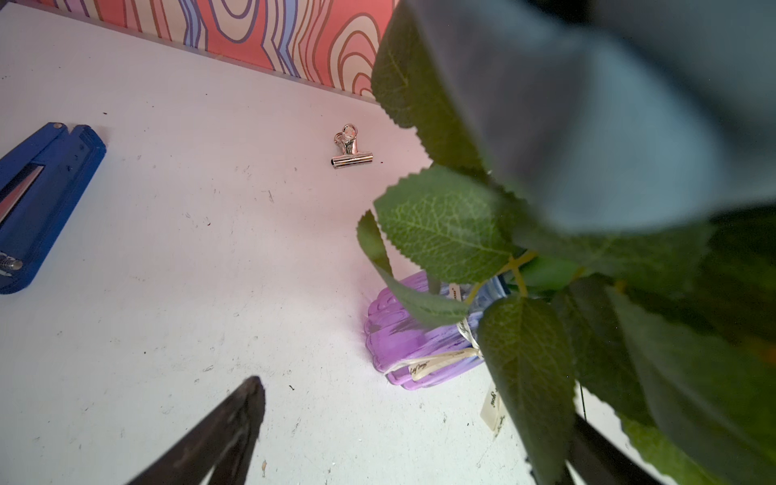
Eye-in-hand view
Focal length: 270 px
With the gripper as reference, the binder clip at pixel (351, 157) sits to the left.
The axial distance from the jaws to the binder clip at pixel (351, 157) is 35.2 cm.
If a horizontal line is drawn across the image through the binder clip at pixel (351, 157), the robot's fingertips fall below it.
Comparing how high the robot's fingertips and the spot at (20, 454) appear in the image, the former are higher.
